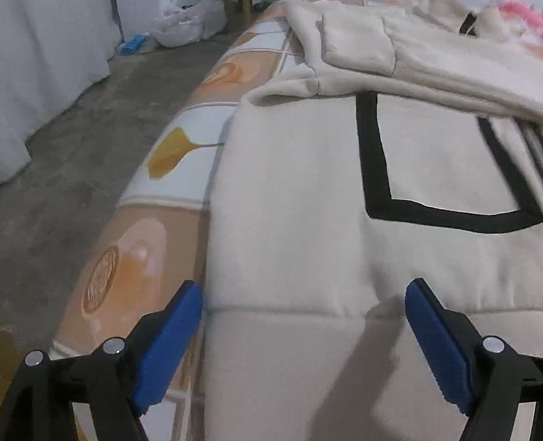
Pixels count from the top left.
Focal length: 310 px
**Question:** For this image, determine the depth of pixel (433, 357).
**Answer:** I'd estimate 81mm.

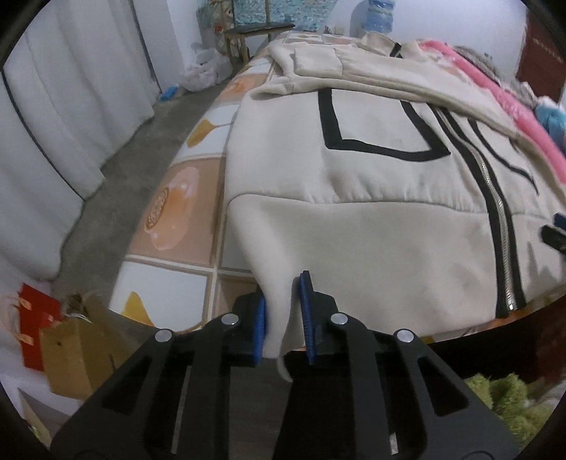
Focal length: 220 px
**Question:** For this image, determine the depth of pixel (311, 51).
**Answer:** I'd estimate 271mm.

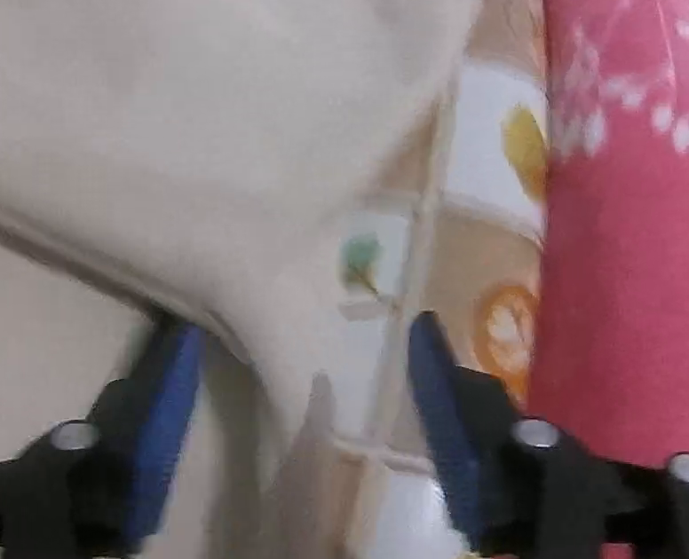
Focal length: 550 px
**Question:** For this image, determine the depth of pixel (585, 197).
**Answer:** I'd estimate 218mm.

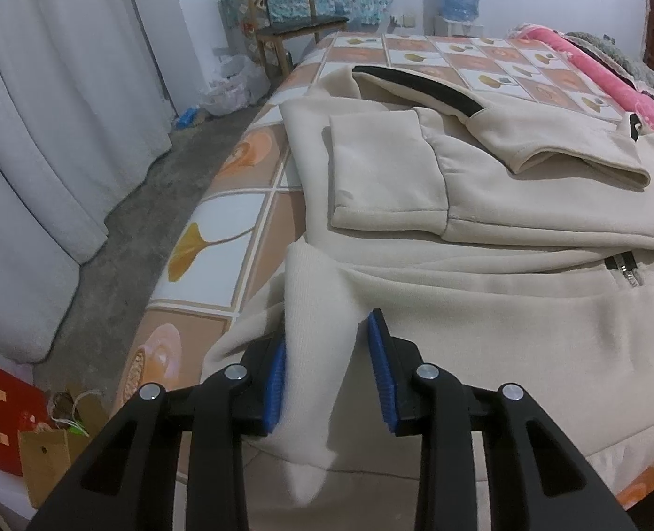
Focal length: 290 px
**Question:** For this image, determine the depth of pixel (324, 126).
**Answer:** I'd estimate 211mm.

